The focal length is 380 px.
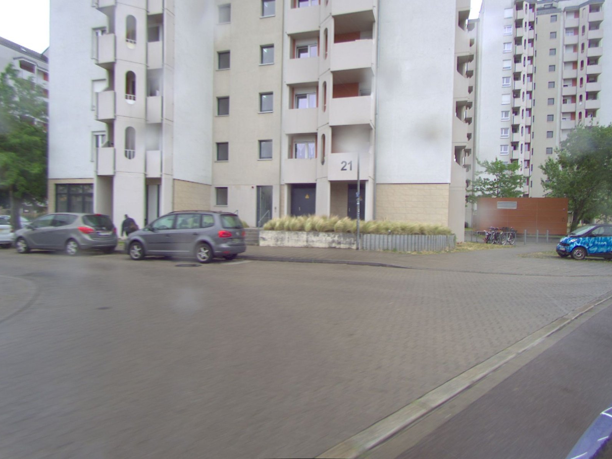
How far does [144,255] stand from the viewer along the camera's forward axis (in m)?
12.8

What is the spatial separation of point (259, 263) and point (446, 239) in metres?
9.77

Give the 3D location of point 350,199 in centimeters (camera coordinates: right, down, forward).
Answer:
(242, -154, 2066)

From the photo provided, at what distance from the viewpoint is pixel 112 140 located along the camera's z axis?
64.6 feet

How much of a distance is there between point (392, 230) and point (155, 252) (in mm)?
9638

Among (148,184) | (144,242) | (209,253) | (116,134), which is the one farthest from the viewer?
(148,184)

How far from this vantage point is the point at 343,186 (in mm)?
20693

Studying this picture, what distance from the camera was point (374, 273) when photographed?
10.0 meters

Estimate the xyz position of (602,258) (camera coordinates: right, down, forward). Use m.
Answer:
(12.54, 1.19, 15.97)

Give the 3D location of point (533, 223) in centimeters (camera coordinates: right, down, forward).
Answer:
(2168, -53, 3596)

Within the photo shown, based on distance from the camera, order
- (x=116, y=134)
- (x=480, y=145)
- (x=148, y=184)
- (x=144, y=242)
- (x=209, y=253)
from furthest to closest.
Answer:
1. (x=480, y=145)
2. (x=148, y=184)
3. (x=116, y=134)
4. (x=144, y=242)
5. (x=209, y=253)

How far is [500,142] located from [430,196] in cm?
4958

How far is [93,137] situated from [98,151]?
2.26m

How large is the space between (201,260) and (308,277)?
4.37m

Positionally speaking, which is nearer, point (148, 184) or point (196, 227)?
point (196, 227)

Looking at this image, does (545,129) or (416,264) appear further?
(545,129)

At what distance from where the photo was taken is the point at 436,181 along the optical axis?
19.2 metres

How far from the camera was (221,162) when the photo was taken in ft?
74.8

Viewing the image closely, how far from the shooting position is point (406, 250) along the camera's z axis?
644 inches

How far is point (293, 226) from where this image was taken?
1773cm

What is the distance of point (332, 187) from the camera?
20.9m

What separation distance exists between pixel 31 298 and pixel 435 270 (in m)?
9.50

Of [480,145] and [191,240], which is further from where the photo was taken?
[480,145]
